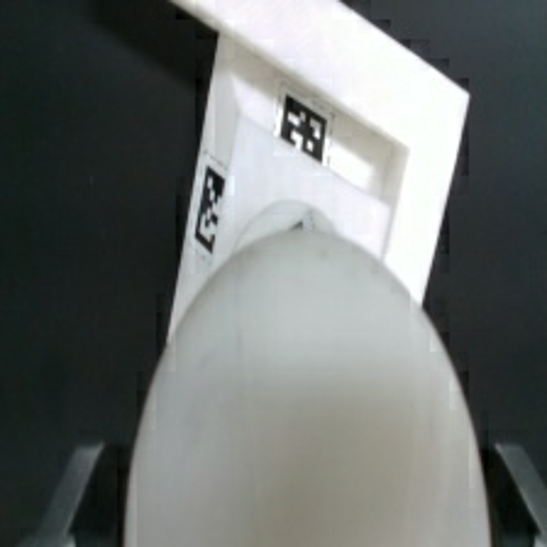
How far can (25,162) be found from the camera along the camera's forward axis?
0.182m

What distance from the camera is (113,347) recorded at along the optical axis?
7.72 inches

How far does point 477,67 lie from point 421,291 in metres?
0.073

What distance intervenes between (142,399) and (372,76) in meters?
0.143

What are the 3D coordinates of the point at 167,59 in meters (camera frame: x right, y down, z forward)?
(-0.051, -0.055, 0.180)

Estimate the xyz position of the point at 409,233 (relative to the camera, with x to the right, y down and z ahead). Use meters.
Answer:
(0.057, -0.009, 0.167)

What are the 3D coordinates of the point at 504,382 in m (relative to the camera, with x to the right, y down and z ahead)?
(0.124, 0.035, 0.211)

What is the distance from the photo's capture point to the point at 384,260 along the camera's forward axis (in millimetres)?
167

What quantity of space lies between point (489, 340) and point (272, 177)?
146mm

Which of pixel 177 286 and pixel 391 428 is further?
pixel 177 286

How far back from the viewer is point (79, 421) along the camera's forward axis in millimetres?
200

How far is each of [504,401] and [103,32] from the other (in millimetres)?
231

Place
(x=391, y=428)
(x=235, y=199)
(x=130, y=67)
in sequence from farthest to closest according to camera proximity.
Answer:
(x=130, y=67) > (x=235, y=199) > (x=391, y=428)

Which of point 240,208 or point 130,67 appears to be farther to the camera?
point 130,67

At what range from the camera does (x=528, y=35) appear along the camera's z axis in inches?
7.43

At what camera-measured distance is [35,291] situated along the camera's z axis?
0.190 m

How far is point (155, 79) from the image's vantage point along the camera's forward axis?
181 mm

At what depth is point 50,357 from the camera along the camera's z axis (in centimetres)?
19.5

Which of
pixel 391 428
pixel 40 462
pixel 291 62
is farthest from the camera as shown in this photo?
pixel 40 462

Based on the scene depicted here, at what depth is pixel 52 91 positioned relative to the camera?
7.05 inches

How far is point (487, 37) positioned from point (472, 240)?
0.184 ft

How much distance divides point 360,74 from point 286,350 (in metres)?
0.110

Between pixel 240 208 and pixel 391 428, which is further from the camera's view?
pixel 240 208
